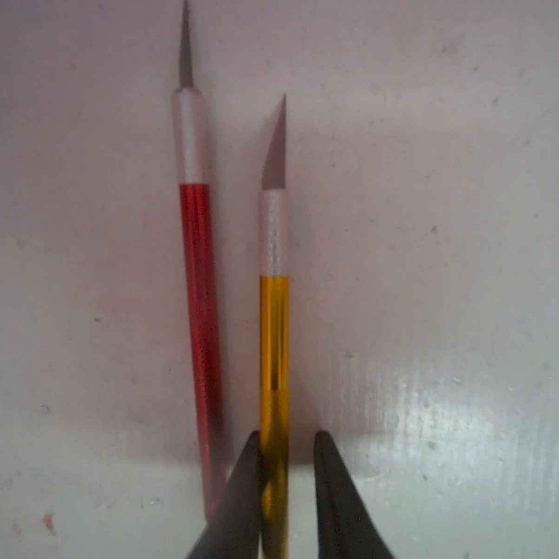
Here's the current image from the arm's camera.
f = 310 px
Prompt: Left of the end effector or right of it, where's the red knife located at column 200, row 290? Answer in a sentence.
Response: To line up with the red knife located at column 200, row 290, the gripper must shift left.

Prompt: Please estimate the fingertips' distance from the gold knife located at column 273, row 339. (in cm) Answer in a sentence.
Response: The Euclidean distance from the gripper fingertips to the gold knife located at column 273, row 339 is 3.8cm.

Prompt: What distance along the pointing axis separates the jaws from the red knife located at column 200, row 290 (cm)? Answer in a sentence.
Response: Along the tool axis, the red knife located at column 200, row 290 sits beyond the tool tip by 1.0cm.

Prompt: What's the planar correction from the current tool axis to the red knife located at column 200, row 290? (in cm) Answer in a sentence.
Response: Aligning the claw with the red knife located at column 200, row 290 in gripper coordinates takes 2.3cm left and 4.7cm up.

